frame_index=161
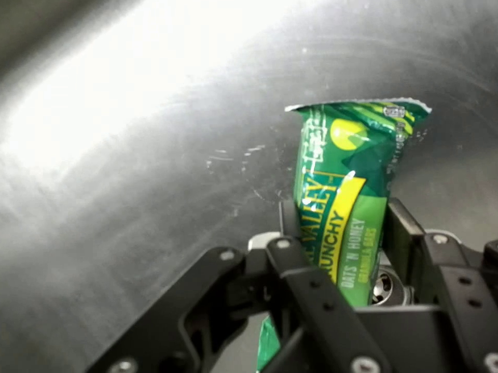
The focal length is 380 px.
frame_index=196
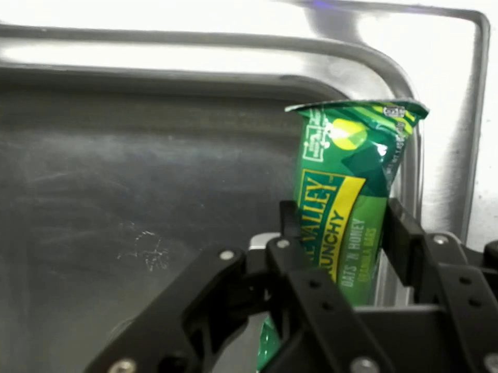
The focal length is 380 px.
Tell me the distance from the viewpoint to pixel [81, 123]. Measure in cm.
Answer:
35.5
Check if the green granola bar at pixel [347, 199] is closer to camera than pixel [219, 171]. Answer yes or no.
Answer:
Yes.
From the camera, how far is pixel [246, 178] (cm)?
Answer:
34.9
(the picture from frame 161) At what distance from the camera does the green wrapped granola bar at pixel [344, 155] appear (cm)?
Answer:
14.6
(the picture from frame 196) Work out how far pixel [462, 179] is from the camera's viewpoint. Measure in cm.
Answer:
20.4
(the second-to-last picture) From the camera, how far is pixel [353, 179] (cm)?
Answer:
14.7
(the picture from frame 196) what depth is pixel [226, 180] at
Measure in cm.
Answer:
35.2
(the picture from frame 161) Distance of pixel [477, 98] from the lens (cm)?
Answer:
19.6
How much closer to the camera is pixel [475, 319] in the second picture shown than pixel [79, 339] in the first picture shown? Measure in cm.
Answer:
18.2
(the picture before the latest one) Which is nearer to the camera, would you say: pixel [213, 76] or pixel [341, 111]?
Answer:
pixel [341, 111]
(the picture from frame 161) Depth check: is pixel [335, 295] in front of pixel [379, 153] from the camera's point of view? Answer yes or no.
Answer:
Yes.
